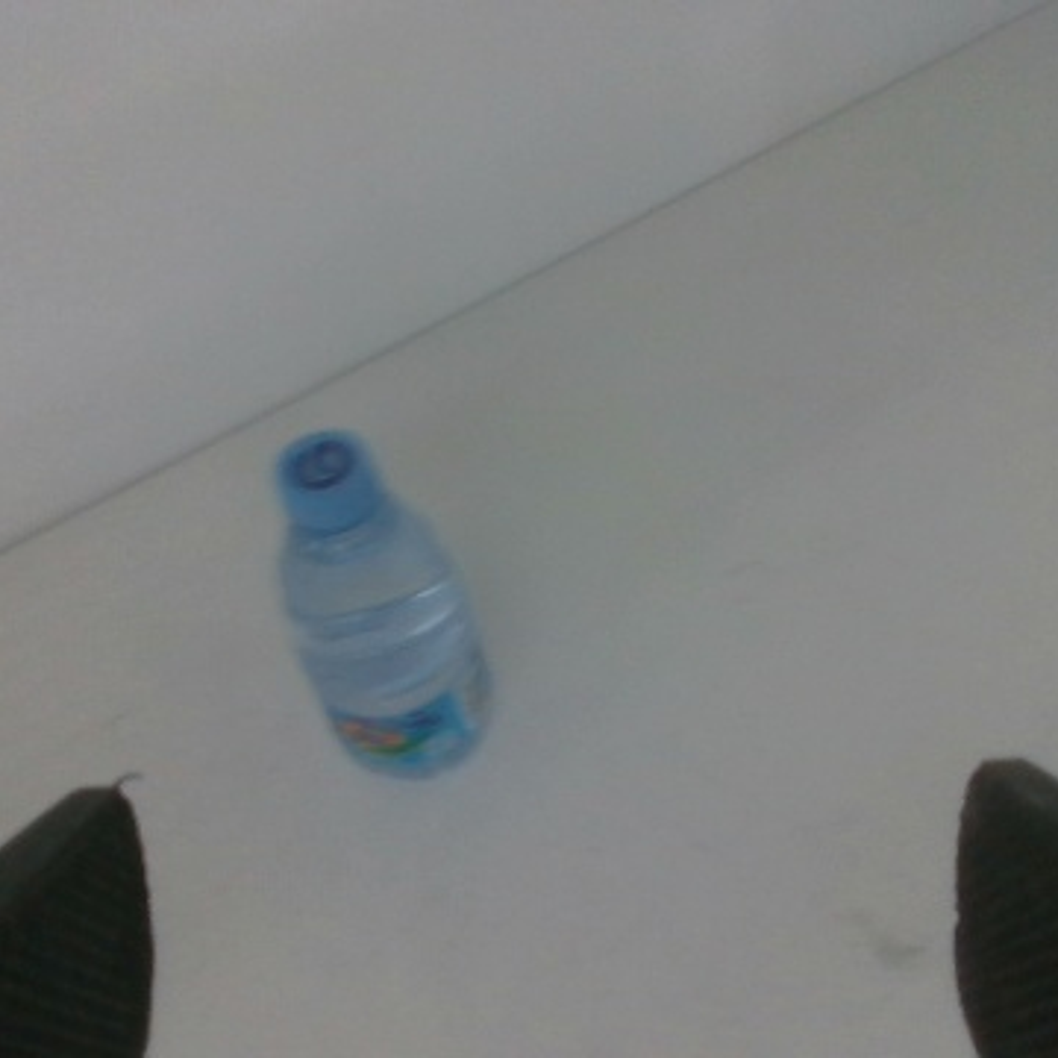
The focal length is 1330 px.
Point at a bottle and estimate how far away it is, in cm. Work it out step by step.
Location: (383, 630)
Edges: (292, 630), (454, 576)
Span in the image = sqrt((454 - 292)**2 + (630 - 576)**2) = 171 px
Physical span ~ 5.7 cm
Distance = focal length * physical span / span in the image = 1330 * 5.7 / 171 = 44.3 cm
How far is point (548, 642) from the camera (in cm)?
55.3
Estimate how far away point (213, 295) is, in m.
0.606
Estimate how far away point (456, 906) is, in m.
0.488
